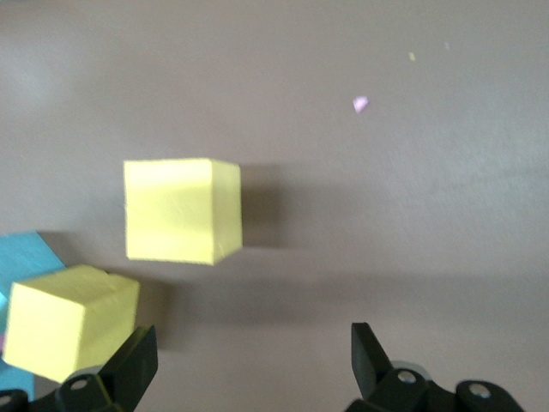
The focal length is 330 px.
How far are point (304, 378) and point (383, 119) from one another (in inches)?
8.06

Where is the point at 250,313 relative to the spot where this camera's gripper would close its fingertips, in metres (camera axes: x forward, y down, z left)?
(0.100, 0.025, 0.010)

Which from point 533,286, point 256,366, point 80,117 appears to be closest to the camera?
point 533,286

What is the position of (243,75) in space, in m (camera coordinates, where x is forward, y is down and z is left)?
(0.255, -0.102, 0.026)

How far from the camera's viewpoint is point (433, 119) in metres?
0.229

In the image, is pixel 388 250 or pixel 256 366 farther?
pixel 256 366

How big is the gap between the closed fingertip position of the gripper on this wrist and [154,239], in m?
0.096

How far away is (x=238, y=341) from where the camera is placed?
26.7cm

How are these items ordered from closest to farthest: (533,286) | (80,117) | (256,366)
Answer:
(533,286)
(256,366)
(80,117)

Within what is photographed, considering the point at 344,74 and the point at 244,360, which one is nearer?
the point at 344,74

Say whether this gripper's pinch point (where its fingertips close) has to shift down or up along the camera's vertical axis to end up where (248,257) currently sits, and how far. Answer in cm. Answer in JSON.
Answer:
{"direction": "up", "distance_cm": 2.1}

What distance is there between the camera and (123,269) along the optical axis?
287mm

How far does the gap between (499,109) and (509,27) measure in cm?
5.3

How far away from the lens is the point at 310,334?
255mm

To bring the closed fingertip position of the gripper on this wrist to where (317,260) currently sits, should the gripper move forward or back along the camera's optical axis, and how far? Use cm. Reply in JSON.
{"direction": "forward", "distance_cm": 8.7}

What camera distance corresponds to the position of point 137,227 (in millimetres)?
220

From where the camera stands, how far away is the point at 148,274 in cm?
28.2

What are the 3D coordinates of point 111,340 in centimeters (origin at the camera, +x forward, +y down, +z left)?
(26.1, 10.5, 13.1)

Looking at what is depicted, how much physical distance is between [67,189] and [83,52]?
119 millimetres

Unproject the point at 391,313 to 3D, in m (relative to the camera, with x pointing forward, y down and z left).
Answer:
(0.242, 0.078, -0.084)

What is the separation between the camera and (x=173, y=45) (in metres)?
0.266

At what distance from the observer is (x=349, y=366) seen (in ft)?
0.819

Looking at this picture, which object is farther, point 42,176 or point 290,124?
point 42,176

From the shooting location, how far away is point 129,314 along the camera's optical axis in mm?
280

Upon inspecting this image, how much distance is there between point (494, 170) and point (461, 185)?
0.076 ft

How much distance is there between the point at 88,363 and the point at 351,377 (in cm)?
19.5

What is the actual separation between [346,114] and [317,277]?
0.123m
